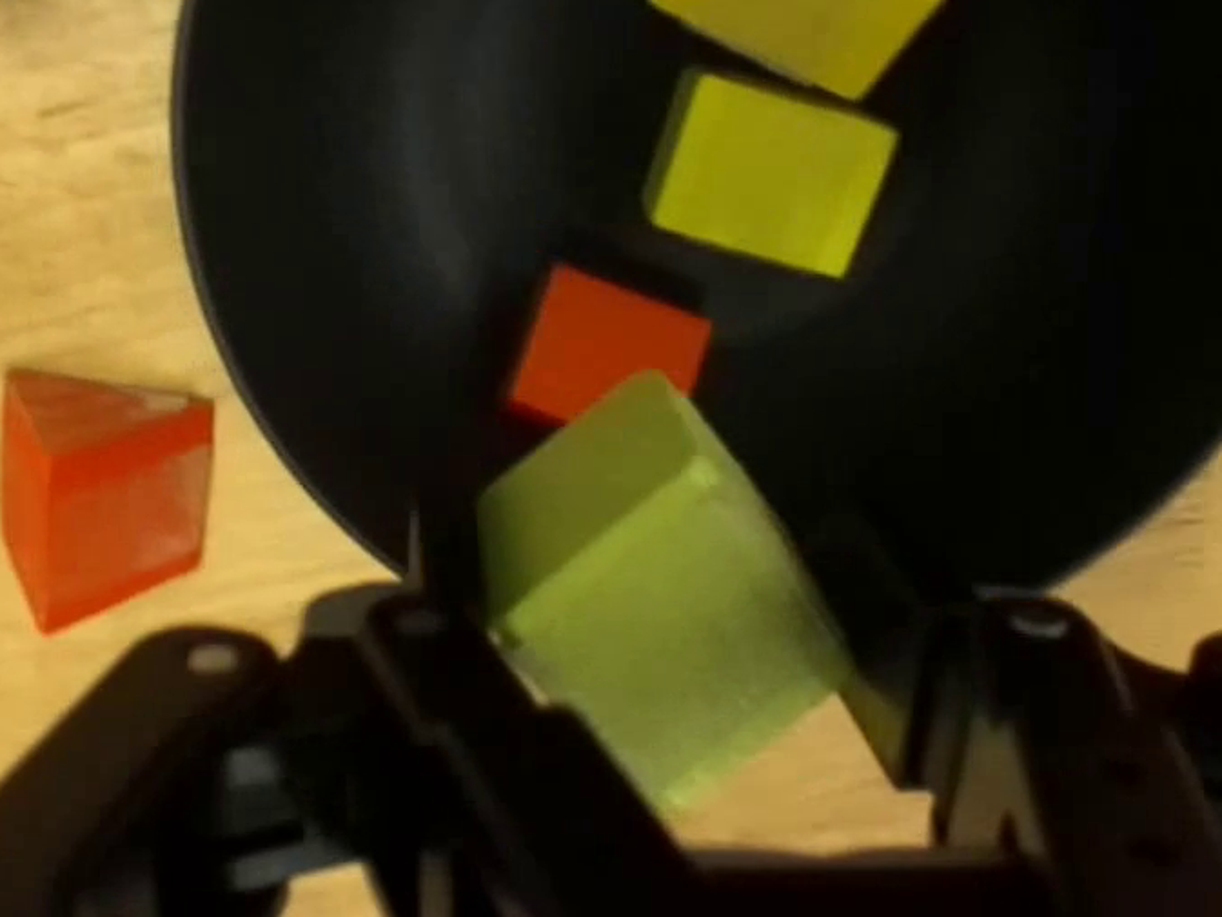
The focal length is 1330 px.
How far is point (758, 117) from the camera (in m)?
0.231
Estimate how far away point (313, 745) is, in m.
0.115
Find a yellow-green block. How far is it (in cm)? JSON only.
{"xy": [665, 629], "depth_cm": 14.8}
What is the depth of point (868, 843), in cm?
32.0
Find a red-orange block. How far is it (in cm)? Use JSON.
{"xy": [100, 443], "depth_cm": 25.9}
